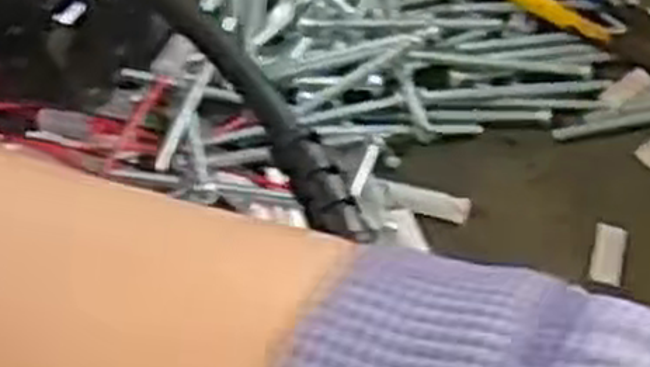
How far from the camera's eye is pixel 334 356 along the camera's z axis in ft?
0.44

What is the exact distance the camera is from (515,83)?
13.22 inches

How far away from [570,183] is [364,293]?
7.46 inches

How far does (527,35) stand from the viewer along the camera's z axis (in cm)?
34.8

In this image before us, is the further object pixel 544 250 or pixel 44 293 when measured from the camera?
pixel 544 250

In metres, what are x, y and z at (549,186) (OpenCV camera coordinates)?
(0.067, 0.001, 0.319)

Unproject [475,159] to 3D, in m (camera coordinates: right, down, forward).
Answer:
(0.046, -0.007, 0.326)

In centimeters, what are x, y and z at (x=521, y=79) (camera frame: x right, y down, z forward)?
(6.2, -3.3, 33.7)

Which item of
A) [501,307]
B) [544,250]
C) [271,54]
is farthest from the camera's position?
[271,54]

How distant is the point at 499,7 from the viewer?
1.163 feet

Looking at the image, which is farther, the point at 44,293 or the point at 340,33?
the point at 340,33

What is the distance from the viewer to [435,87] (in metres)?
0.33

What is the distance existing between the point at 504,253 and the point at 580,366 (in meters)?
0.17

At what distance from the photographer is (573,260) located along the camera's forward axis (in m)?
0.30

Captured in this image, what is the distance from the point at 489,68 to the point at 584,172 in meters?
0.05

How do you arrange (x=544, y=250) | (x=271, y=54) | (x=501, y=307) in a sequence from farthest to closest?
(x=271, y=54)
(x=544, y=250)
(x=501, y=307)

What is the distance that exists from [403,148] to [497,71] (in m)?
0.04

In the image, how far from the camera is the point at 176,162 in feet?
1.05

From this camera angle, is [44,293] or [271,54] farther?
[271,54]

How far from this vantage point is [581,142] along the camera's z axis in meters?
0.33

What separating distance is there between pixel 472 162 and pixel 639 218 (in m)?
0.05

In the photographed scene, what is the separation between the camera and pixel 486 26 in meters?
0.35

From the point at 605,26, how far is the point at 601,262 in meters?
0.09
